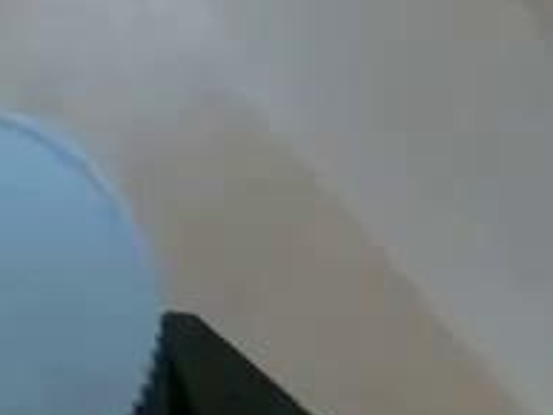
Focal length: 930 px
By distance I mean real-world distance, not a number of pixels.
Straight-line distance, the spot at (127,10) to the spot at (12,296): 7.1 cm.
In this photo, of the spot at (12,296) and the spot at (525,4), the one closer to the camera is the spot at (12,296).
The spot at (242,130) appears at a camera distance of 12.8 cm.
